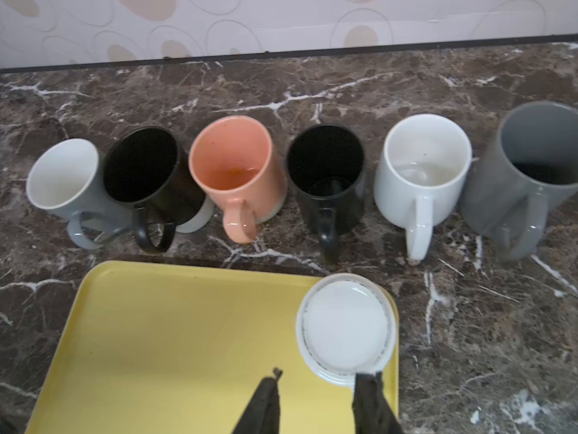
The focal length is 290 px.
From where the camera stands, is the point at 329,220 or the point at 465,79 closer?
the point at 329,220

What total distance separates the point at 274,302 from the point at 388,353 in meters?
0.147

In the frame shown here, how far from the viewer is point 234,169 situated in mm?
375

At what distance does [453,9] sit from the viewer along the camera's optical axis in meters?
0.420

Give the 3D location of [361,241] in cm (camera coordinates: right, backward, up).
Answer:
(8.8, -34.0, -2.8)

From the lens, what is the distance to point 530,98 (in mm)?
362

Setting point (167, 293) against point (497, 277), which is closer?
point (497, 277)

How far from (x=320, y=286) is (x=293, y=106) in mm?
285

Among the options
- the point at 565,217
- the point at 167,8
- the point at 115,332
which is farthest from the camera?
the point at 167,8

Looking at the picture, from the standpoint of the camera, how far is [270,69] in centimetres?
48.2

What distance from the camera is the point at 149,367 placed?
33.8 centimetres

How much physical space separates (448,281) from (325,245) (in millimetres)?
146

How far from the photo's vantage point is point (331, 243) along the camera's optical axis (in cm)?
27.3

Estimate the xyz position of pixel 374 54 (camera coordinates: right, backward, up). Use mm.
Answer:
(135, -449, 236)

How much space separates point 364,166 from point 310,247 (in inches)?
4.84

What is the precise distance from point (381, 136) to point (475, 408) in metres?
0.306

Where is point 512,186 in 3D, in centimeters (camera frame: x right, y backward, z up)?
(18.7, -22.7, 2.4)

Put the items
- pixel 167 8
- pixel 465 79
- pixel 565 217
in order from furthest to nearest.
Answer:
pixel 167 8 → pixel 465 79 → pixel 565 217

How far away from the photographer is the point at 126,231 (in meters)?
0.414

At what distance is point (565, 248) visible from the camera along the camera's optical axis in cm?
28.5

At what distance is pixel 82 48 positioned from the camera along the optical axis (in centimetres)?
59.4

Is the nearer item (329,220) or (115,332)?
(329,220)

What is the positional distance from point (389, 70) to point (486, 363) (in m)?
0.380
